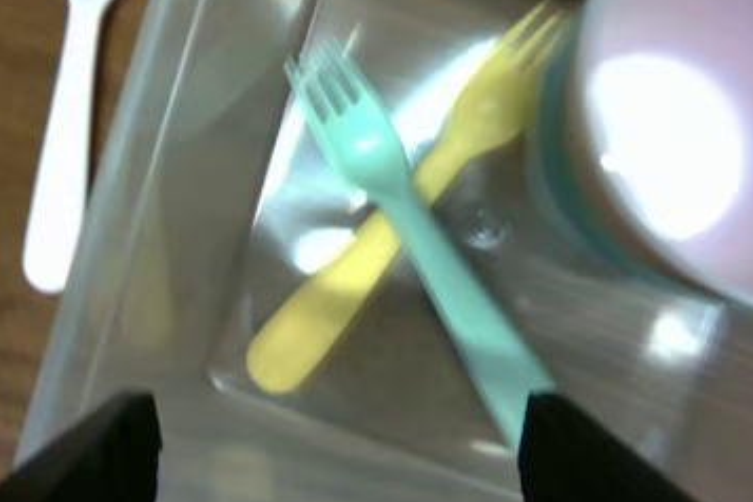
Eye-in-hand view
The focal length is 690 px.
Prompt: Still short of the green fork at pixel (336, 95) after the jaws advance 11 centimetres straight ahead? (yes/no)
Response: Yes.

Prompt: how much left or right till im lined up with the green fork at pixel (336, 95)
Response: 0.2 centimetres to the right.

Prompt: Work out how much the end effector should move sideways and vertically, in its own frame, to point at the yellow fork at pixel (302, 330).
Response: 0.9 centimetres to the left; 7.2 centimetres down.

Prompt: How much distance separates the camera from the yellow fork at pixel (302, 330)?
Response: Approx. 23.3 centimetres.

